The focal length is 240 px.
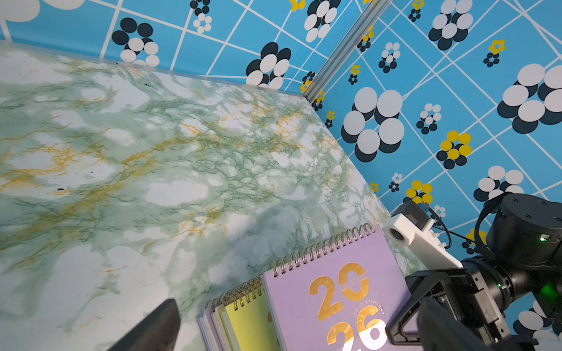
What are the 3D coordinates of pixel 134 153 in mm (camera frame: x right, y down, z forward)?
(-201, -28, 348)

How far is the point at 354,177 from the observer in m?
0.723

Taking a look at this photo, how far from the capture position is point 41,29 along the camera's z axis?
37.3 cm

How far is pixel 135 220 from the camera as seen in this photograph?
0.299 metres

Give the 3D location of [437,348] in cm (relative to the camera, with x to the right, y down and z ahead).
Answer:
(5.3, 5.5, 8.0)

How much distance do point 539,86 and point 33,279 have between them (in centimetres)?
91.8

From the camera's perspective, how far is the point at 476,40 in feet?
1.956

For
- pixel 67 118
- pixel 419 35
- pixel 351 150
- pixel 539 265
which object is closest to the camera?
pixel 539 265

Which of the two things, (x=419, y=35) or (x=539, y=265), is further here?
(x=419, y=35)

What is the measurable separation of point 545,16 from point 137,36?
0.866 meters

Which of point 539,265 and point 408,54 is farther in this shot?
point 408,54

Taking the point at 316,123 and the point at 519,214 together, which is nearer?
the point at 519,214

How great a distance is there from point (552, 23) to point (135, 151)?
875 mm

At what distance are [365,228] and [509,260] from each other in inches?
6.22

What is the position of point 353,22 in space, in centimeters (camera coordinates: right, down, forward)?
(23.1, -45.5, 75.9)

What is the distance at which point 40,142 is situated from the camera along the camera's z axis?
289 millimetres

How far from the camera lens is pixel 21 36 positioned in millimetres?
365

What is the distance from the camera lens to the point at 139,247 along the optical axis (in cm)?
28.4

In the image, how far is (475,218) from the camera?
0.647 metres

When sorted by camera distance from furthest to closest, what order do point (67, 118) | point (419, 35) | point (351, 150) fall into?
point (351, 150) > point (419, 35) > point (67, 118)

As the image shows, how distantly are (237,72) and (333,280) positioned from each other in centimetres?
56.4

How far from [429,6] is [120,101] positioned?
0.788m

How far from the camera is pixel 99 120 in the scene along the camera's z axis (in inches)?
13.71
